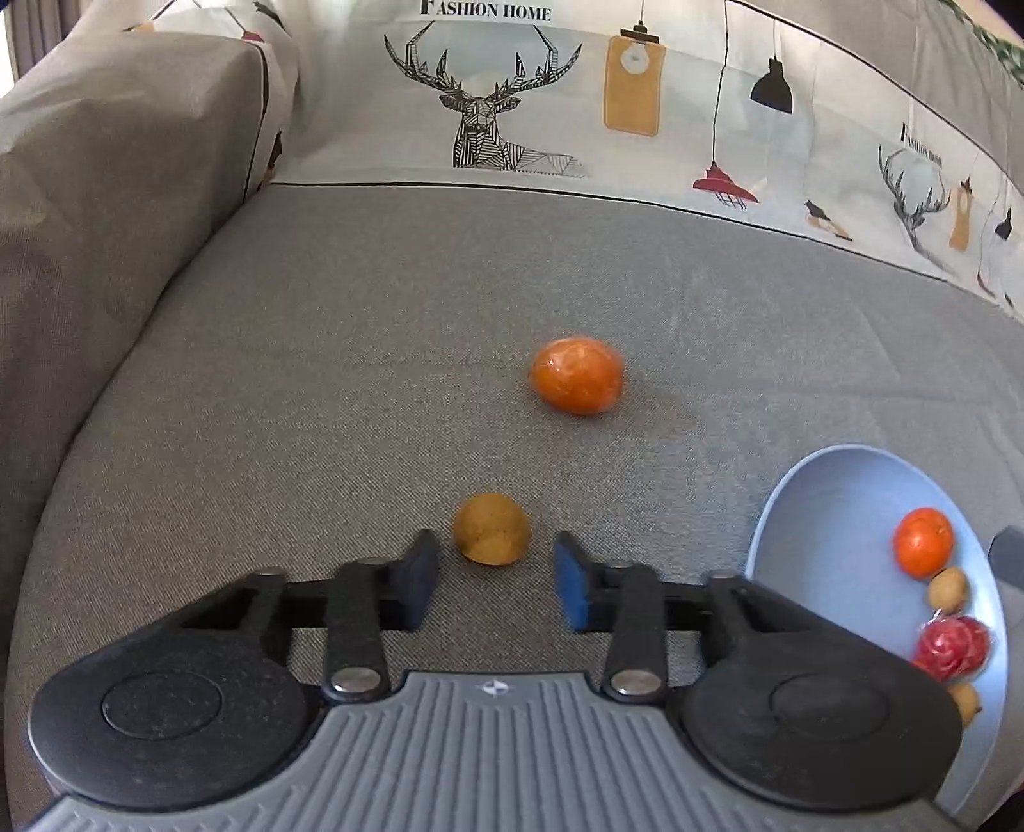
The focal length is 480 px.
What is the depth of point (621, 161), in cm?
40.2
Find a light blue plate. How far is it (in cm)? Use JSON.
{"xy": [826, 512], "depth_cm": 18.4}
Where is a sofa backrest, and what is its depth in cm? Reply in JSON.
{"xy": [512, 96], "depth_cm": 38.5}
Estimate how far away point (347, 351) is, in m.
0.23
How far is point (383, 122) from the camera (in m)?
0.38
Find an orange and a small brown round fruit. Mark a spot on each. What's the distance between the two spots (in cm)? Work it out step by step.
Orange: at (578, 376), depth ≈ 20.2 cm
Small brown round fruit: at (491, 528), depth ≈ 15.9 cm
Difference in the image plane ≈ 6.7 cm
Depth difference = 20.2 - 15.9 = 4.3 cm
Straight-line distance = √(difference in the image plane² + depth difference²) = √(6.7² + 4.3²) = 8.0 cm
